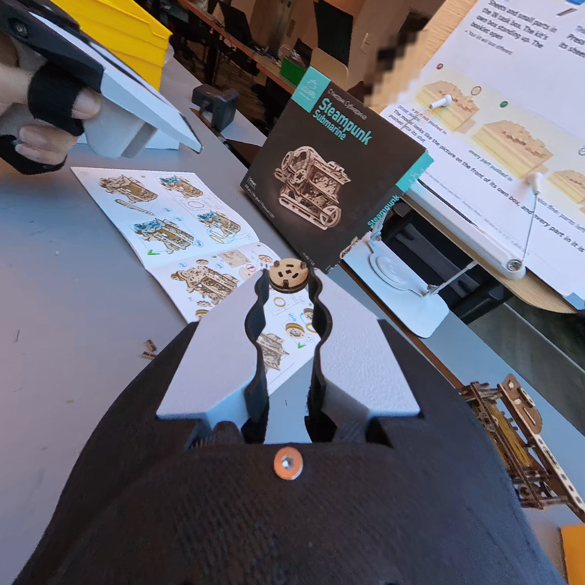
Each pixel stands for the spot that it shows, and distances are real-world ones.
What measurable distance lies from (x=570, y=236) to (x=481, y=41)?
228 mm

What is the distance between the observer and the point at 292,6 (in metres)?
4.440

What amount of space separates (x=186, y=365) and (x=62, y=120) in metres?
0.202

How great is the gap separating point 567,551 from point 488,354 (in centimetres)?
23.7

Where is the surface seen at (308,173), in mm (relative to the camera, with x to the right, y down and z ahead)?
(20, -149, 308)

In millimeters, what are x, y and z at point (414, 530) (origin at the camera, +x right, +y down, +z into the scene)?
(21, 40, 42)

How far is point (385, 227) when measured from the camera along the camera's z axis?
1290 mm

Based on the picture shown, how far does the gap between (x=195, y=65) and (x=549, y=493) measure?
15.244 feet

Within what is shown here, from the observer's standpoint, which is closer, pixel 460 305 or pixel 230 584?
pixel 230 584

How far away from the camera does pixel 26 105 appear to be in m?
0.174

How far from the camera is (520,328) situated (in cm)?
281.6

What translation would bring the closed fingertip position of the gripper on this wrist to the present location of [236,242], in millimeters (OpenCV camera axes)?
(-65, -46, 141)

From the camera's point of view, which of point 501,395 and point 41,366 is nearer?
point 41,366

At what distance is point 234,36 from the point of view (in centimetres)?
194.0

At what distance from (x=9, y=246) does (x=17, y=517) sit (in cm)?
17.2

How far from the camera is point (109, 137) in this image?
0.590 feet

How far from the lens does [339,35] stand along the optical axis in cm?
153.1

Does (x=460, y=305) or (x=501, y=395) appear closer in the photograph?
(x=501, y=395)

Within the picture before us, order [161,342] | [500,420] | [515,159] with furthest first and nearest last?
[515,159]
[500,420]
[161,342]

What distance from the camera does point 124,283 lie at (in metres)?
0.200

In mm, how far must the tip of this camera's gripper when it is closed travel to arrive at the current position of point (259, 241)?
181

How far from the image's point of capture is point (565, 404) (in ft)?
6.911

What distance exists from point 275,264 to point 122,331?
0.122 metres

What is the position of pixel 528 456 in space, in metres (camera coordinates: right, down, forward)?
(0.183, 0.127, 0.190)

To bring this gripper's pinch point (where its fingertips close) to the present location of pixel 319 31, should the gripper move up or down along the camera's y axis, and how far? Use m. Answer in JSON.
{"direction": "up", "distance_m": 1.705}

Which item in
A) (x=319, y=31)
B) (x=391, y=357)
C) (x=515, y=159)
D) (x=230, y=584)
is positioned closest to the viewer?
(x=230, y=584)

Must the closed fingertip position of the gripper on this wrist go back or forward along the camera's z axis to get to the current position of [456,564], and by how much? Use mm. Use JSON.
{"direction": "back", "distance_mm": 115}
